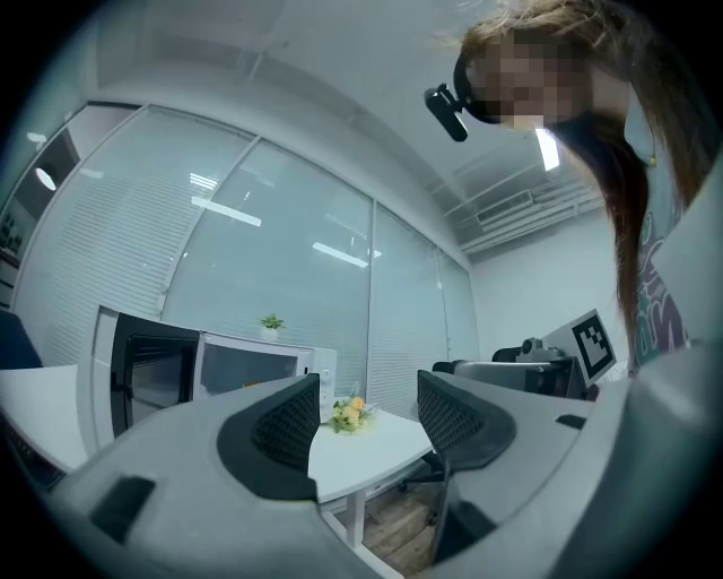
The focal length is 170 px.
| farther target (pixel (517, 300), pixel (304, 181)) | pixel (517, 300) |
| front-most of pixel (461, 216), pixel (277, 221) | pixel (277, 221) |
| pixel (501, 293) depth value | 229.3 centimetres |
